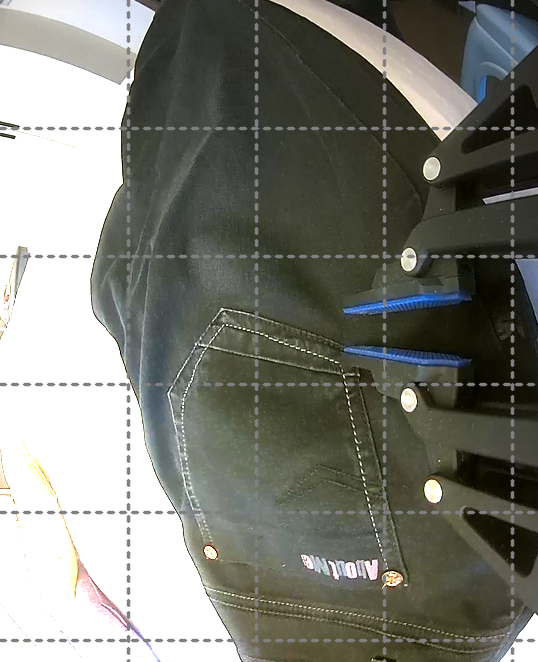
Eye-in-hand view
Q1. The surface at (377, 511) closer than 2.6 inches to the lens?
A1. nope

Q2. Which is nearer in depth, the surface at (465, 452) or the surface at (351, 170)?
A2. the surface at (465, 452)

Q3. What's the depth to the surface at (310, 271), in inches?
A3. 5.8 inches

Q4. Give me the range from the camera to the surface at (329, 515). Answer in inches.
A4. 5.3 inches

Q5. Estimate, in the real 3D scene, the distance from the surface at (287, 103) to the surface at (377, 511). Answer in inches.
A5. 9.6 inches

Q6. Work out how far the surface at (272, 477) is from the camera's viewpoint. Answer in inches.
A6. 5.9 inches

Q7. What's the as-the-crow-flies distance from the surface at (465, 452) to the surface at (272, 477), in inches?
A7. 4.4 inches

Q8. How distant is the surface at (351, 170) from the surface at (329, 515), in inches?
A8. 7.1 inches

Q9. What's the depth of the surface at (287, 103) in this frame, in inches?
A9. 6.0 inches

